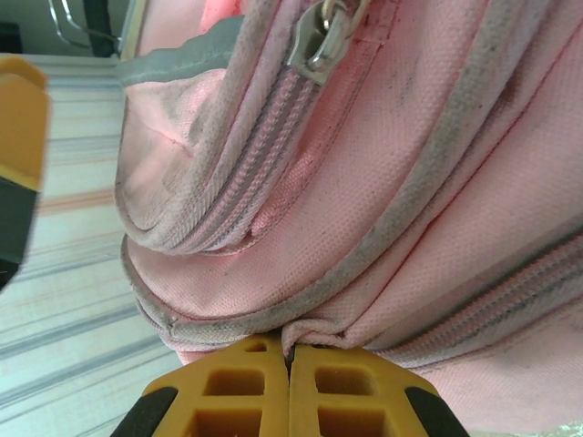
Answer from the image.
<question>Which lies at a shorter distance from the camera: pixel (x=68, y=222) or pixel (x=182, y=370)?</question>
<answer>pixel (x=182, y=370)</answer>
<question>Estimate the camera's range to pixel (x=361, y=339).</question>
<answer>about 2.9 inches</answer>
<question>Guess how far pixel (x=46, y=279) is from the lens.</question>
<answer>about 24.0 inches</answer>
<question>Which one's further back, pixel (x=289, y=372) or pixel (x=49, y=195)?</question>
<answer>pixel (x=49, y=195)</answer>
